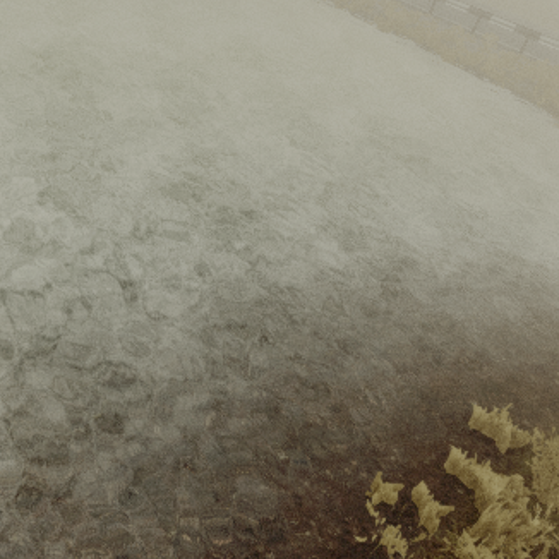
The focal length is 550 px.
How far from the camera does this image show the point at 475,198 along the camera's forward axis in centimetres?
1104

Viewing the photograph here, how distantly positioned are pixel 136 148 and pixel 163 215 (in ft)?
6.45

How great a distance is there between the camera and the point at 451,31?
749 inches

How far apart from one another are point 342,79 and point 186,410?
1172 centimetres

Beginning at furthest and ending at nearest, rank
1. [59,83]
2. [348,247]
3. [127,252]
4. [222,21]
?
[222,21] > [59,83] > [348,247] > [127,252]

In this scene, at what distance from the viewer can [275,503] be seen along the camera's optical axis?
17.0 feet

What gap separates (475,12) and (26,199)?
19.9 m

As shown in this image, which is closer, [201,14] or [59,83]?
[59,83]

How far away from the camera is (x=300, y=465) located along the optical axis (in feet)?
18.1

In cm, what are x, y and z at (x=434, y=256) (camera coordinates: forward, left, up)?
(893, -241, 43)

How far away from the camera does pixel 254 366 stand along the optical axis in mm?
6241

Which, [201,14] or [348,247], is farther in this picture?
[201,14]

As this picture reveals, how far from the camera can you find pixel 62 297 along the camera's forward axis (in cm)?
621

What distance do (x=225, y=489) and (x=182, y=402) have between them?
37.0 inches

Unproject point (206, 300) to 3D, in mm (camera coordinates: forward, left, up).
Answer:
(6783, 914, -220)

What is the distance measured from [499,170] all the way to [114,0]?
11735 millimetres

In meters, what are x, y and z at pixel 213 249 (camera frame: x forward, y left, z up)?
(7.57, 0.94, 0.45)

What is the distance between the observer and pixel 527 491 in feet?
19.2

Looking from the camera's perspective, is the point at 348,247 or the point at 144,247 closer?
the point at 144,247

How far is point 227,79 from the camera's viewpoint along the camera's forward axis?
12.6m

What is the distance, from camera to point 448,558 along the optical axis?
5282mm

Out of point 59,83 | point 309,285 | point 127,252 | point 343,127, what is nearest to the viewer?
point 127,252

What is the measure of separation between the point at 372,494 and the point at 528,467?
1.88 m
